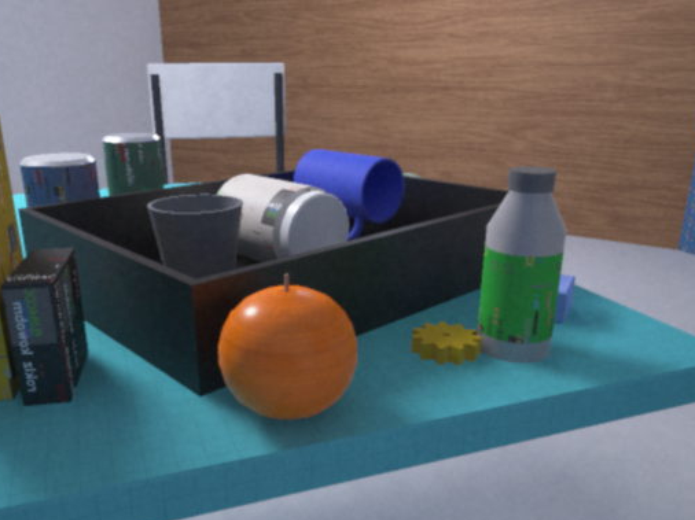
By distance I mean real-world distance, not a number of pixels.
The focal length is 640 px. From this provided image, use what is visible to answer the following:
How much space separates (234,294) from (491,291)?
17.9cm

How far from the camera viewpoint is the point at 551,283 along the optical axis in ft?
1.44

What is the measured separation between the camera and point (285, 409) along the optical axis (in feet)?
1.13

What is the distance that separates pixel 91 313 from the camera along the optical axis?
1.634ft

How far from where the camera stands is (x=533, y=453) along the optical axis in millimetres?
1462

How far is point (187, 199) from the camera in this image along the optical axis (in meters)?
0.61

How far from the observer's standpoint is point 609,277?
2725 mm

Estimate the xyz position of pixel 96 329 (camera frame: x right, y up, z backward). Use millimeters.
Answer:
(-200, -56, -494)

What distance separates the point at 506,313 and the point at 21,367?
1.034 ft

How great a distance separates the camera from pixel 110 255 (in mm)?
447

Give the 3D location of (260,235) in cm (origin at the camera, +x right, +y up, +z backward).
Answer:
(-8.3, 2.3, -60.4)

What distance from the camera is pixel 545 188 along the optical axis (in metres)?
0.43

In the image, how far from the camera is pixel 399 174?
2.354 ft

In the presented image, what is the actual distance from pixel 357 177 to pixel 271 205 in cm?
12.0

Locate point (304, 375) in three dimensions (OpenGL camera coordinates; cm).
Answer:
(-2.3, -6.1, -33.5)
